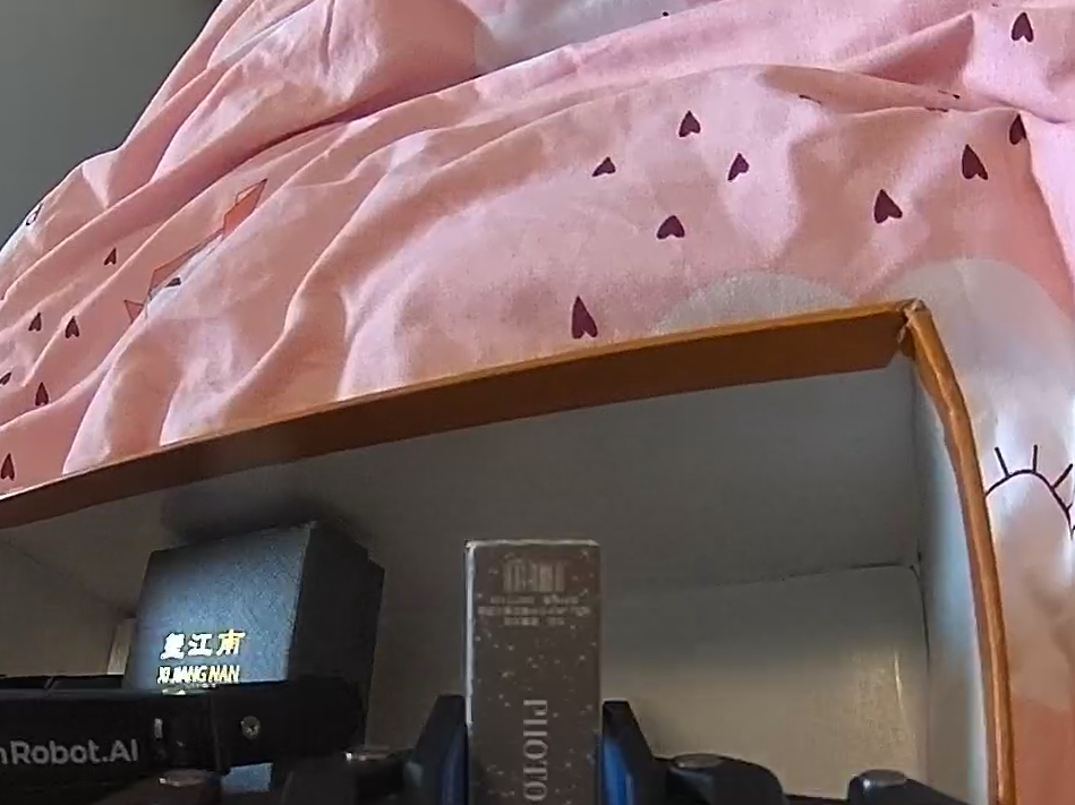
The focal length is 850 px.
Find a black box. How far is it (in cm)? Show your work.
Location: (535, 596)
Endpoints: (469, 735), (596, 735)
Size in the image = 596 − 469 = 127 px
Actual size ≈ 1.8 cm
Distance = focal length × actual size / size in the image = 850 × 1.8 / 127 = 12.0 cm
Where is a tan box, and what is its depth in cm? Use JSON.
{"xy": [779, 494], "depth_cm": 21.0}
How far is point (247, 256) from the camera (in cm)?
39.9
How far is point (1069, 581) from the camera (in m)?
0.220
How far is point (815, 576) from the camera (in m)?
0.249
